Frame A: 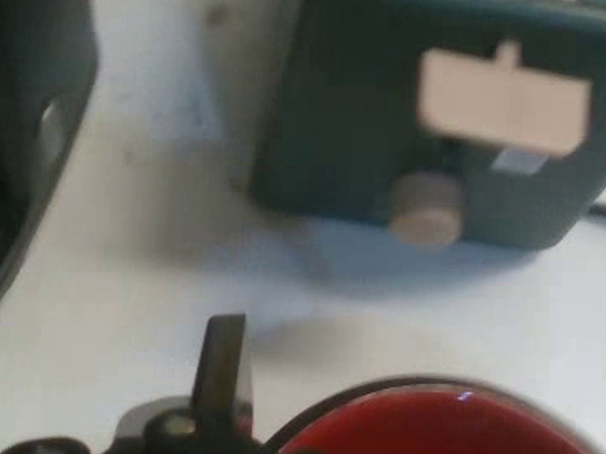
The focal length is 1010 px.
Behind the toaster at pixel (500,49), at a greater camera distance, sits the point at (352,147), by 64 mm.
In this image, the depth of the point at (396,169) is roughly 380 mm.
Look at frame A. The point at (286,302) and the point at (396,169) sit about 73 mm from each other.
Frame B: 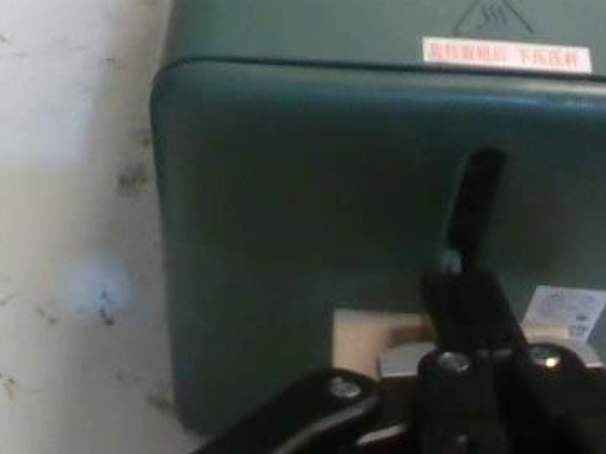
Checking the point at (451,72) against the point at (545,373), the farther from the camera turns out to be the point at (451,72).
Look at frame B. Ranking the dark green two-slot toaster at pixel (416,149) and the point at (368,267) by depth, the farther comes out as the point at (368,267).
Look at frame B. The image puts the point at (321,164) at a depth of 192 mm.
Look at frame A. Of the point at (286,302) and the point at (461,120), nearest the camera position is the point at (461,120).
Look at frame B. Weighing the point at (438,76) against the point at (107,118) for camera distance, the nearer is the point at (438,76).
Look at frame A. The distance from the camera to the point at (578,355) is 421 mm.
